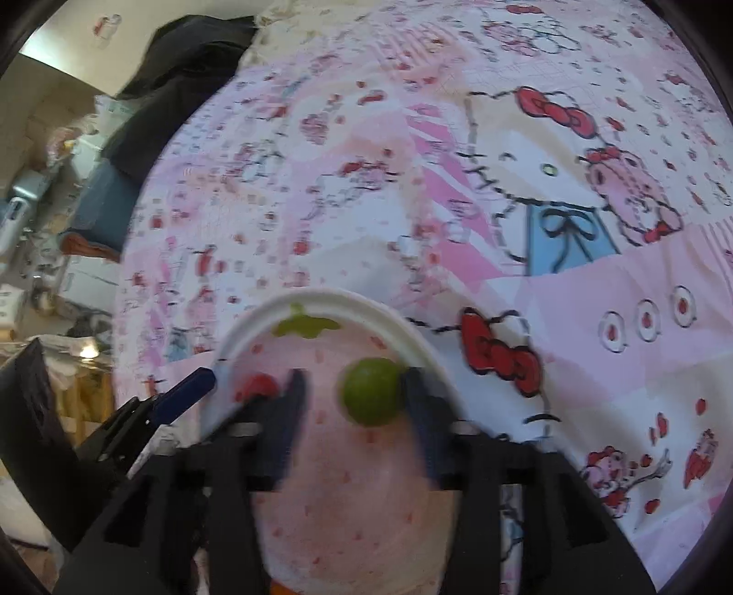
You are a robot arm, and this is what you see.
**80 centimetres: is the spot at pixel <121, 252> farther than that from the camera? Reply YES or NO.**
NO

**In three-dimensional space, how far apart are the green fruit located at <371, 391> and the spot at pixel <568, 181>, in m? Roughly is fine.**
~0.14 metres

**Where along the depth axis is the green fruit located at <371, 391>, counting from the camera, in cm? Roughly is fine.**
~11 centimetres

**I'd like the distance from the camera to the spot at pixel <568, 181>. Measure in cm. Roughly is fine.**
~10 centimetres

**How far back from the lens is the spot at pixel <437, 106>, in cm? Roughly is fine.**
~16 centimetres

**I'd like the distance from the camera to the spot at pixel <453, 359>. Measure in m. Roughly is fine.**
~0.13 metres

